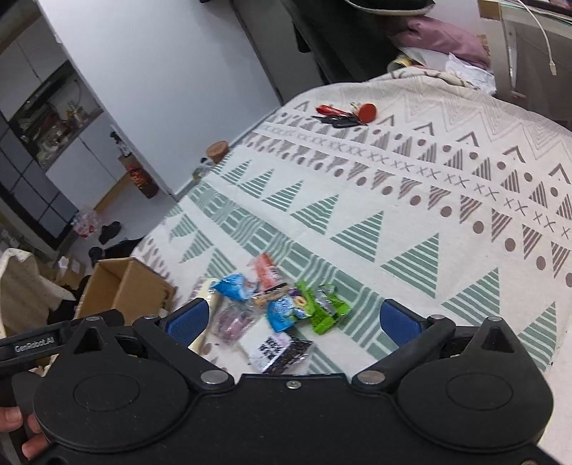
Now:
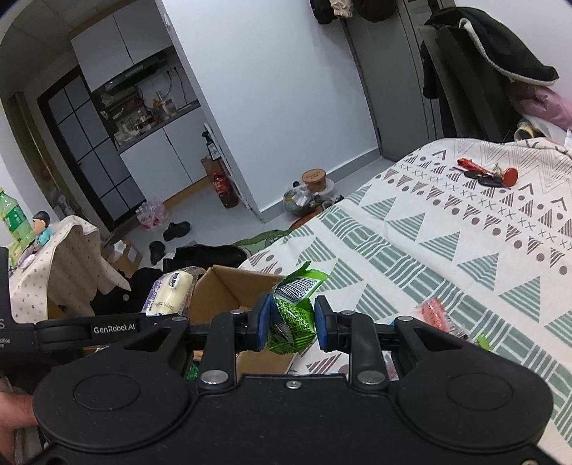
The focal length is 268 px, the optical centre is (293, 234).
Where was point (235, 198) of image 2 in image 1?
[155, 187]
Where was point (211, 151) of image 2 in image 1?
[122, 148]
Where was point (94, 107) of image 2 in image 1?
[14, 134]
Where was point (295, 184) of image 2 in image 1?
[202, 160]
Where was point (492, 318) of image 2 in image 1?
[317, 262]
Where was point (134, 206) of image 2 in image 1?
[70, 219]
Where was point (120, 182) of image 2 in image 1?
[52, 200]
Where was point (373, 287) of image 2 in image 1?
[220, 250]
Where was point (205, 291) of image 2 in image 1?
[98, 286]
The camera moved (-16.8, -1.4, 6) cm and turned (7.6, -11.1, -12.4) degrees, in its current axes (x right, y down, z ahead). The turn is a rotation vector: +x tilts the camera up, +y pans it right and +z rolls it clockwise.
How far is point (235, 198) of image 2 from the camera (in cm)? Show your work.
In image 1: (155, 187)
Lens distortion: too large to triangulate
Depth ≈ 189.4 cm
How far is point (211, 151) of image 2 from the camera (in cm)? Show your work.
In image 1: (122, 148)
Lens distortion: too large to triangulate
Depth ≈ 161.4 cm
